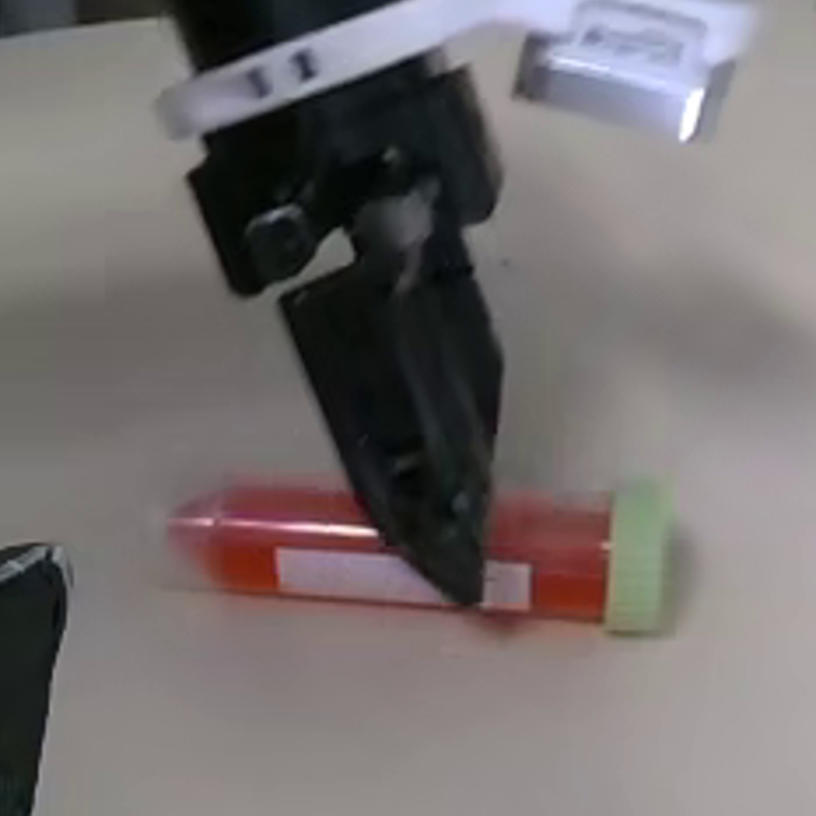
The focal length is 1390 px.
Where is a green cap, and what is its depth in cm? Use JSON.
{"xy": [639, 509], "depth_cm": 30.3}
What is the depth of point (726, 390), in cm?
39.3
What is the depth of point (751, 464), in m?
0.364
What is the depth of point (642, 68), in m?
0.257
